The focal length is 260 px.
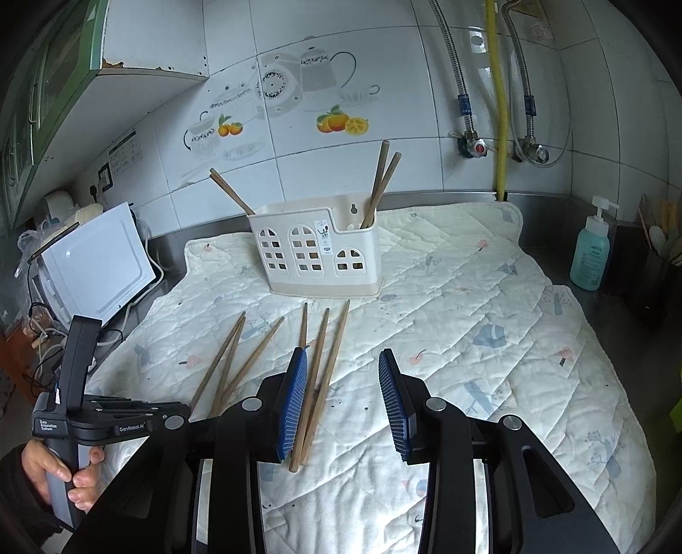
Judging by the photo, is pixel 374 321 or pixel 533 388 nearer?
pixel 533 388

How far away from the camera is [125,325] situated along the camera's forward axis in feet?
1.486

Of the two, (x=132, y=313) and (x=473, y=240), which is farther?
(x=132, y=313)

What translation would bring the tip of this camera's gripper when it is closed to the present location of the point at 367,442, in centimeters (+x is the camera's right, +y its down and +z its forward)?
(2.2, 9.4, 6.7)

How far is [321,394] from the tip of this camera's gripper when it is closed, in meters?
0.136

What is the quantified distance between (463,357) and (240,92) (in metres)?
0.620

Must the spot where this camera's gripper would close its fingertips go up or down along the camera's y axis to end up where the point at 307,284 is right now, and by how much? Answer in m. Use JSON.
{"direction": "up", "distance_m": 0.045}

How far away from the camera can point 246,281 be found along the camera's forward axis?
0.501 metres

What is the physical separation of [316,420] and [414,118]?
506 mm

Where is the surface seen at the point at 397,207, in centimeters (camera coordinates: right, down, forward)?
(11.1, -16.0, 48.4)

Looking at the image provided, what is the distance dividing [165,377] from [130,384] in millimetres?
76

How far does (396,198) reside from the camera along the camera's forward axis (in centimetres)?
48.1

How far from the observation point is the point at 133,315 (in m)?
0.495

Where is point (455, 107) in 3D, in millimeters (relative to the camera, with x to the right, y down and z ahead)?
(219, -345, 372)

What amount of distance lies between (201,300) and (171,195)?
1.109ft

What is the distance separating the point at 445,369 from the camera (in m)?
0.248

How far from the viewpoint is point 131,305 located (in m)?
0.504

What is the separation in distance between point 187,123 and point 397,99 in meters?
0.477

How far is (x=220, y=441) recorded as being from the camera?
59 millimetres

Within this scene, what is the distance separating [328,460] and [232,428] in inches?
6.34

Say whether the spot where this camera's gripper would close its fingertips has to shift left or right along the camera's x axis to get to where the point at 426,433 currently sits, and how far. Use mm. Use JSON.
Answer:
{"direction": "right", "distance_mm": 26}

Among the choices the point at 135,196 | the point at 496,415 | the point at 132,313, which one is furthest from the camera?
the point at 135,196

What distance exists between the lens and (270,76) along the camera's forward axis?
388 mm

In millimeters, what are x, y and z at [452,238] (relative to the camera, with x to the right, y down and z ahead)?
(220, -102, 477)

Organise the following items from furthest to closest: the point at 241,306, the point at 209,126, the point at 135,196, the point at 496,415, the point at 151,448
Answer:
the point at 135,196
the point at 209,126
the point at 241,306
the point at 496,415
the point at 151,448

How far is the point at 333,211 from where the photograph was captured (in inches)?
15.33

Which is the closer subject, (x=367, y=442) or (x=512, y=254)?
(x=367, y=442)
